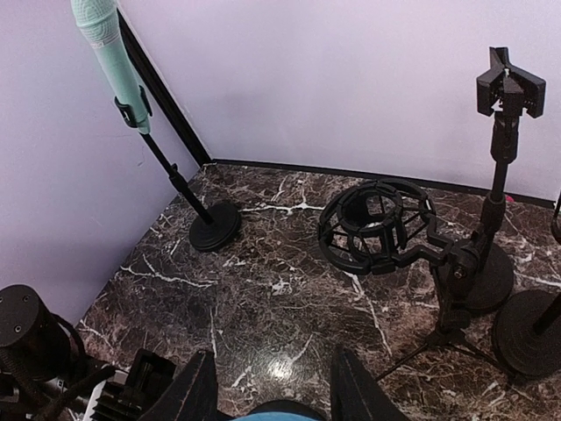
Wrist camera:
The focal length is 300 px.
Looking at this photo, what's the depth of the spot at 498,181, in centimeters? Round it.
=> 21
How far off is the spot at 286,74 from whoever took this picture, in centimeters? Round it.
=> 48
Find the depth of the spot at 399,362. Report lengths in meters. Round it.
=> 0.30
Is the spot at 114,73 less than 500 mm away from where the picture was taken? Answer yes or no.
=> yes
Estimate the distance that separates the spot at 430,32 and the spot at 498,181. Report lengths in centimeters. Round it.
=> 22
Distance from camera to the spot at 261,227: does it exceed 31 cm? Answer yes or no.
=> yes
